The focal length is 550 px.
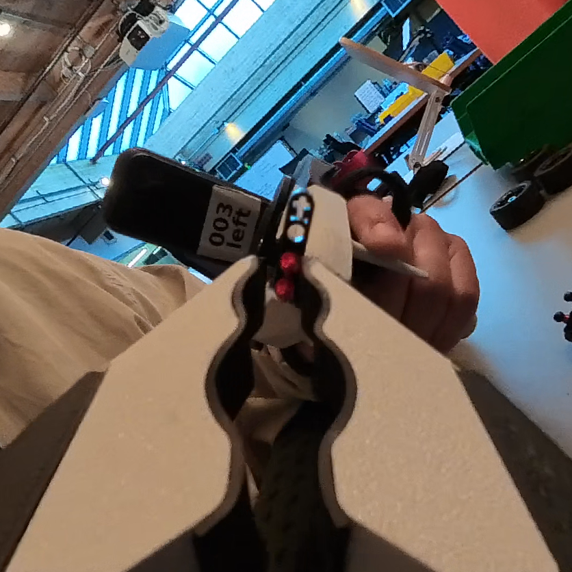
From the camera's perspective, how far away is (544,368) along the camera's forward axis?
0.286 metres

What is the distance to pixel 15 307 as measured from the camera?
1.312 ft

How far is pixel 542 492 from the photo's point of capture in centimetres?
7.2

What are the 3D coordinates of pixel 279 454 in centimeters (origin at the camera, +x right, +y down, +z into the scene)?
(-0.6, 12.5, 39.4)

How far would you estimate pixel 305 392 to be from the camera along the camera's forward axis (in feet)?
1.396

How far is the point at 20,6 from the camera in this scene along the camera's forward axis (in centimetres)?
449.0

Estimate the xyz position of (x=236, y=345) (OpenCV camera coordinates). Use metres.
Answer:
(-0.009, 0.012, 0.102)

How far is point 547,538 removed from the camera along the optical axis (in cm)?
6.6

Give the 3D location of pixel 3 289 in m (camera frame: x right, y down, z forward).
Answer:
(-0.208, 0.005, 0.404)

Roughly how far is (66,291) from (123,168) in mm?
199

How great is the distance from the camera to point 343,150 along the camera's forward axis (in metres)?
4.290

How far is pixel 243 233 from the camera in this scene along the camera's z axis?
12.29 inches

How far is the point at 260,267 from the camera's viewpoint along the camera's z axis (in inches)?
5.03
